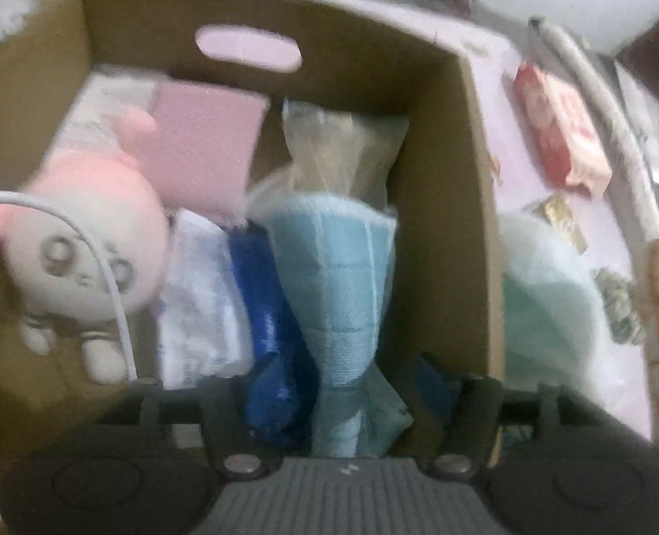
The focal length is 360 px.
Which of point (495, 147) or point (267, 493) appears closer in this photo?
point (267, 493)

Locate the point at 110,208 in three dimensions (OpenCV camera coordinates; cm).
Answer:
(-10.2, -2.8, 14.2)

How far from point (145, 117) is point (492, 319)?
0.634ft

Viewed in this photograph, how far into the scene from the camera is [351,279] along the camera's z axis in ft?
0.521

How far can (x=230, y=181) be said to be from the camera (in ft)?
0.716

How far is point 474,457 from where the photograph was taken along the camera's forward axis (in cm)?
6.0

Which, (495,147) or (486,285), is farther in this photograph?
(495,147)

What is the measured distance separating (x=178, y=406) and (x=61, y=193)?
0.389ft

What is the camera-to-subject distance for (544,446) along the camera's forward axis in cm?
5.7

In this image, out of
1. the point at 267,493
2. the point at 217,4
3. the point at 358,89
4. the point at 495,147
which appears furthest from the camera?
the point at 495,147

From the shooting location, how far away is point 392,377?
202mm

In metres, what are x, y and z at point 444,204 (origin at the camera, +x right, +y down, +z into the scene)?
(0.065, -0.036, 0.192)

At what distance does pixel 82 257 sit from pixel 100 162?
0.162ft

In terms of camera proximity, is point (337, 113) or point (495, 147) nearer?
point (337, 113)

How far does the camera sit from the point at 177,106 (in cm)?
21.8

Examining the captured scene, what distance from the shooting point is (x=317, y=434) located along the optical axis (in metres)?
0.166

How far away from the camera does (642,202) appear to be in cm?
35.1

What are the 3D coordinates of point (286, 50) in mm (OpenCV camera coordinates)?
(-43, -202, 285)

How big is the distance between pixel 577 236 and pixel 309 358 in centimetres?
32.5

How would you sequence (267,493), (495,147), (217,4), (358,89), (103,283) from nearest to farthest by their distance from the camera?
1. (267,493)
2. (103,283)
3. (217,4)
4. (358,89)
5. (495,147)

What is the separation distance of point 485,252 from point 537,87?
38.2 cm

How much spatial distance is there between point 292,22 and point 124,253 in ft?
0.583

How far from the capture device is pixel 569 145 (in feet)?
1.115
